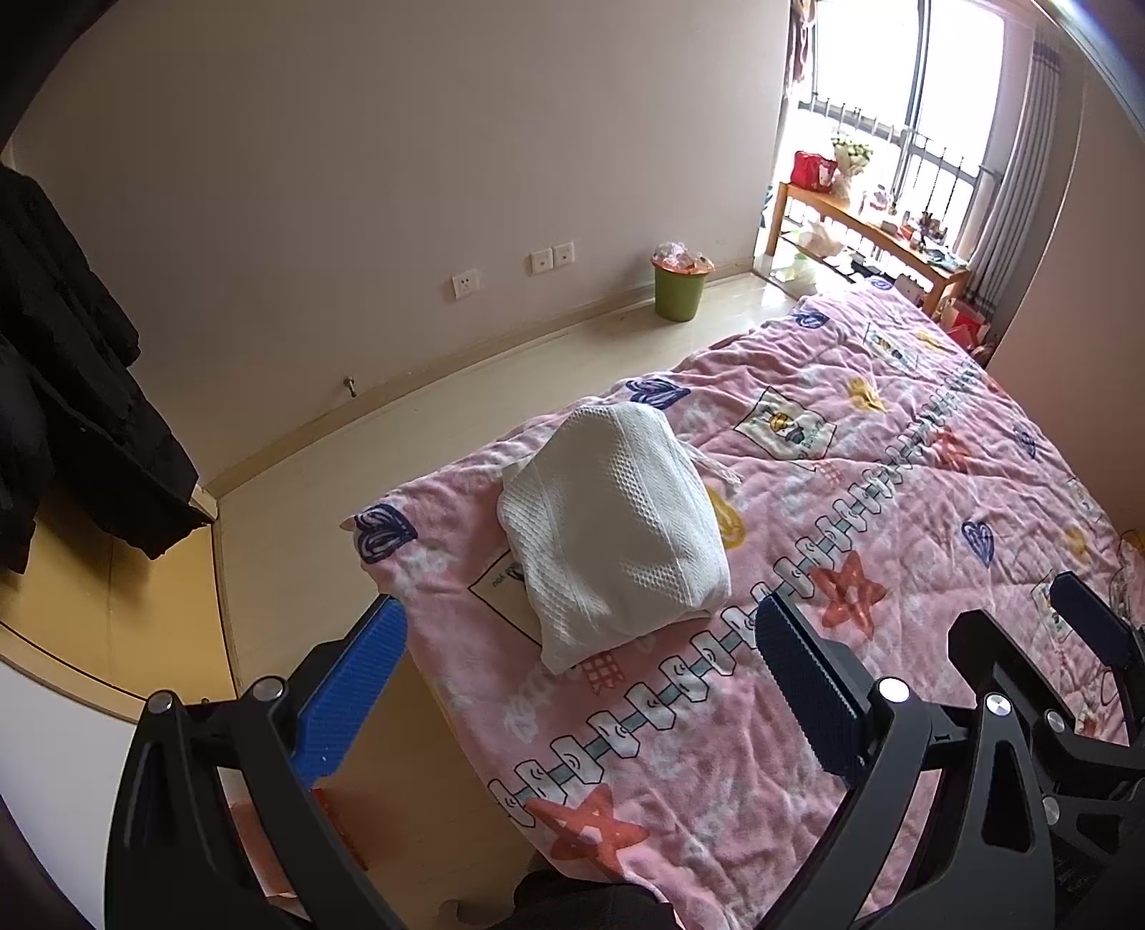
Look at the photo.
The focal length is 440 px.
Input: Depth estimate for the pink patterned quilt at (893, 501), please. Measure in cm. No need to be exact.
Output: Roughly 71 cm
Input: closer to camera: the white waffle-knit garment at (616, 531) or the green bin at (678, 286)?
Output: The white waffle-knit garment
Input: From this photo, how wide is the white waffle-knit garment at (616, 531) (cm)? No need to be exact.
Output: Roughly 30 cm
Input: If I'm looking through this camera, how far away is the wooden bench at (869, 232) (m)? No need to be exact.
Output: Roughly 1.53 m
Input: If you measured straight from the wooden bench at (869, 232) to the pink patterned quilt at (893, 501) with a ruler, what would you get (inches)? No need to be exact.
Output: Roughly 66 in
